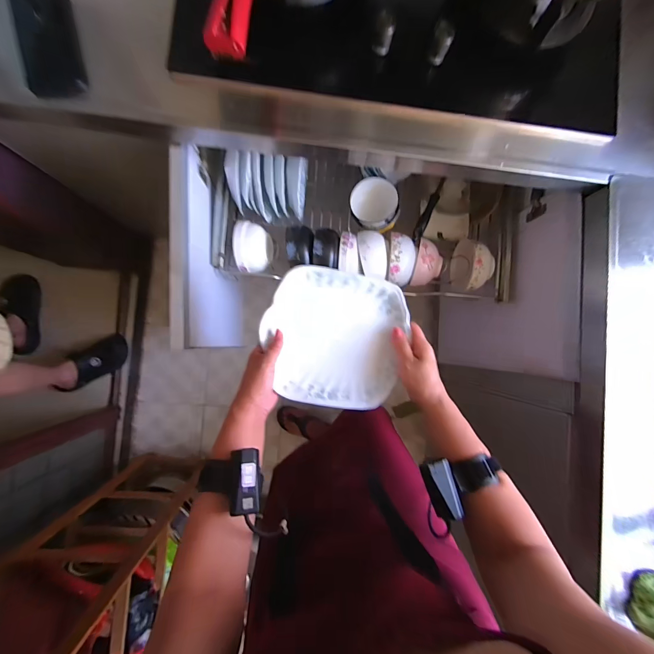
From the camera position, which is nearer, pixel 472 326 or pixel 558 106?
pixel 558 106

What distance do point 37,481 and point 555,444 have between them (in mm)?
1263

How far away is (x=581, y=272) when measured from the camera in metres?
0.601

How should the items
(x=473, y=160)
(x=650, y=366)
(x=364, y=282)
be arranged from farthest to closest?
(x=473, y=160) > (x=650, y=366) > (x=364, y=282)

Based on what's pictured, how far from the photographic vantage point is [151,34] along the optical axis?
758 millimetres

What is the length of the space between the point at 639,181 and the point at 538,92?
13.52 inches

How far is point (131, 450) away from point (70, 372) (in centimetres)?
35.9

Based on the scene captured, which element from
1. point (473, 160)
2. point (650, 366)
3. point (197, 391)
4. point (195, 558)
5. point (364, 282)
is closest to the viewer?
point (195, 558)

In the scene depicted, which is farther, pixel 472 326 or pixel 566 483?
pixel 472 326

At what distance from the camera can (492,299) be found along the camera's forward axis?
81.1cm

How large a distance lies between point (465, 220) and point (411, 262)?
0.220 meters

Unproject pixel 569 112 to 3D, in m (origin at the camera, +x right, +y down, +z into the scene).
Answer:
(0.471, -0.417, 0.636)

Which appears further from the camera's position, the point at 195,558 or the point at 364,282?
the point at 364,282

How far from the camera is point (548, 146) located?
2.231ft

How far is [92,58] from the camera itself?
2.328ft

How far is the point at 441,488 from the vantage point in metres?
0.404

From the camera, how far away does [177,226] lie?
1.872 ft

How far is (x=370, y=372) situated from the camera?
50.9 centimetres

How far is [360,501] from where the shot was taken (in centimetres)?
52.1

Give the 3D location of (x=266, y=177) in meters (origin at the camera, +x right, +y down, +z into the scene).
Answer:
(-0.130, -0.321, 0.706)

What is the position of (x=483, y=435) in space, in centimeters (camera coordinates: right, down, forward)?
(39.9, 27.7, 83.4)

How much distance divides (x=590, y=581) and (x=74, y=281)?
1723mm

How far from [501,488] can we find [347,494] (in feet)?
0.829
